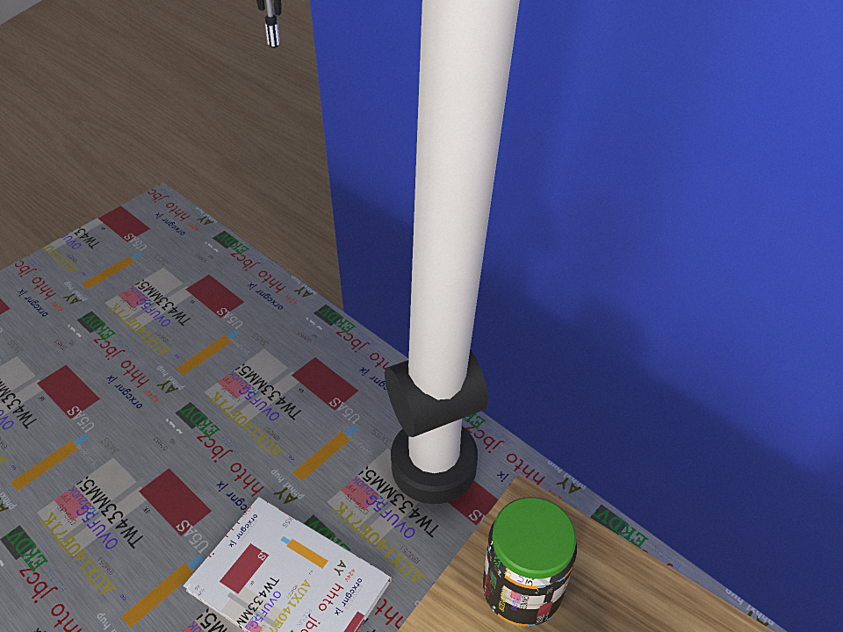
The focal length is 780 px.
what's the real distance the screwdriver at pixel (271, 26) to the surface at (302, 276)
1.165 m
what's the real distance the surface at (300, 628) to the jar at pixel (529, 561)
0.240 m
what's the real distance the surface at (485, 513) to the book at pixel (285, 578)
0.223 m
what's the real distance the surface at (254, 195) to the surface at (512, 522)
1.783 m
